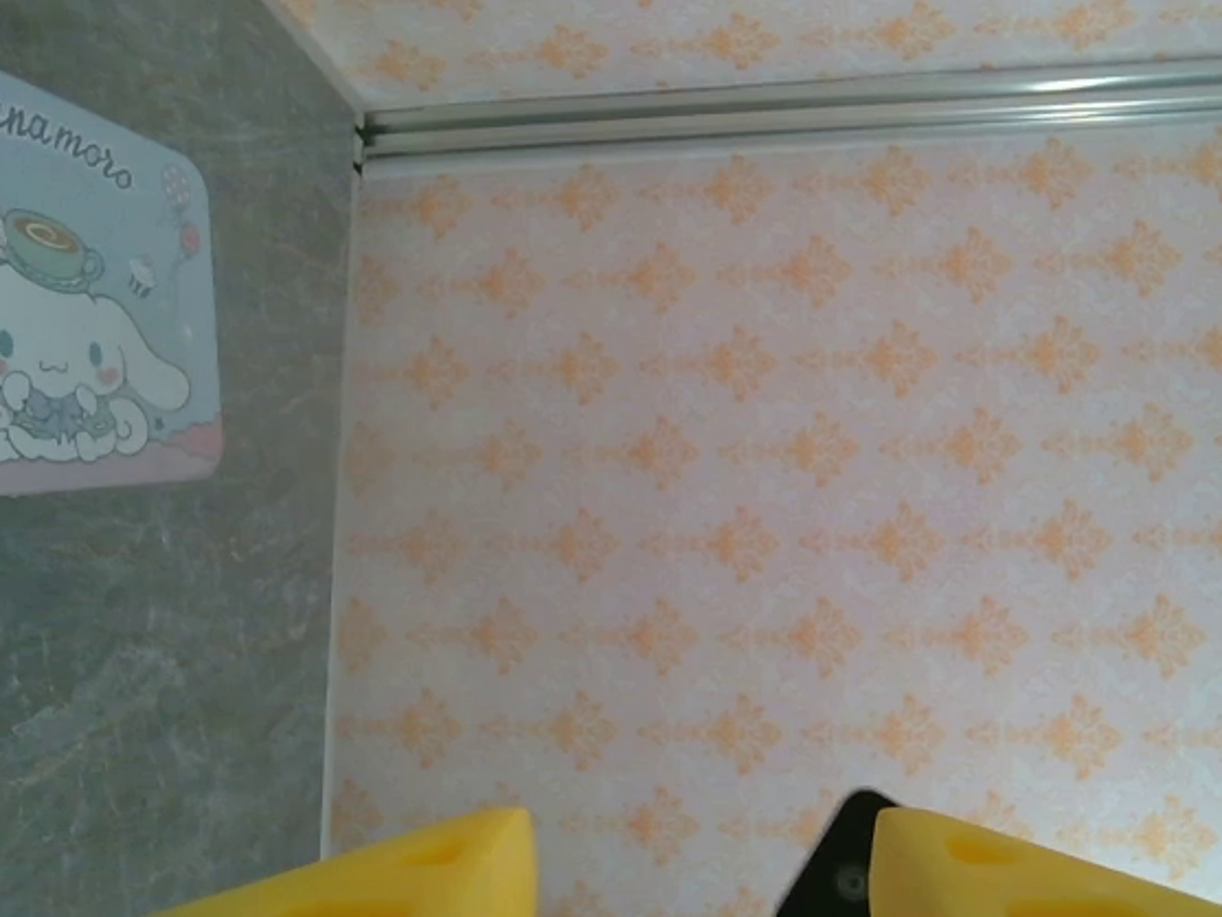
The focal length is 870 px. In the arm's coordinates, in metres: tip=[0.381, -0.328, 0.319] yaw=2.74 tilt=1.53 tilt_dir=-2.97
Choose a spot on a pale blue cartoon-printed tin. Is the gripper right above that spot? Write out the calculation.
Pale blue cartoon-printed tin: pixel (95, 308)
Spot straight below the gripper: left of the picture
Offset right in the picture: about 0.172 m
Offset up in the picture: about 0.137 m
Picture right, in the arm's axes = (cos(yaw), sin(yaw)) = (cos(2.74), sin(2.74)) = (-0.920, 0.391)
Picture up, in the arm's axes = (-sin(yaw), cos(yaw)) = (-0.391, -0.920)
Move = offset right * picture right + offset up * picture up = 0.172 * (-0.920, 0.391) + 0.137 * (-0.391, -0.920) = (-0.212, -0.059) m
Target = tip + move = (0.381, -0.328) + (-0.212, -0.059) = (0.169, -0.387) m
Distance to move = sqrt((-0.212)^2 + (-0.059)^2) = 0.220 m
Lined up (within 0.02 m)? 0.220 >= 0.02, so no
